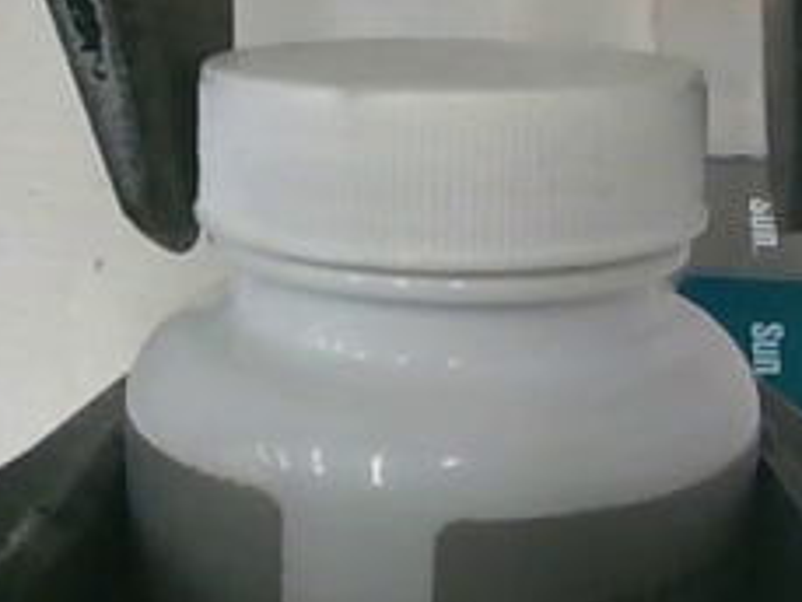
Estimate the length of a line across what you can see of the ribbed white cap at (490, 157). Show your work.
Real size ≈ 3.7 cm
Endpoints: (201, 157), (702, 157)
Apparent size = 702 − 201 = 501 px
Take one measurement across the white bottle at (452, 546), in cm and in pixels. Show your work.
Real size ≈ 4.5 cm
Endpoints: (141, 546), (740, 546)
Apparent size = 740 − 141 = 599 px
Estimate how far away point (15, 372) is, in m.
0.297
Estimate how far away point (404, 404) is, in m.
0.092
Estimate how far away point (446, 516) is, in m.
0.089
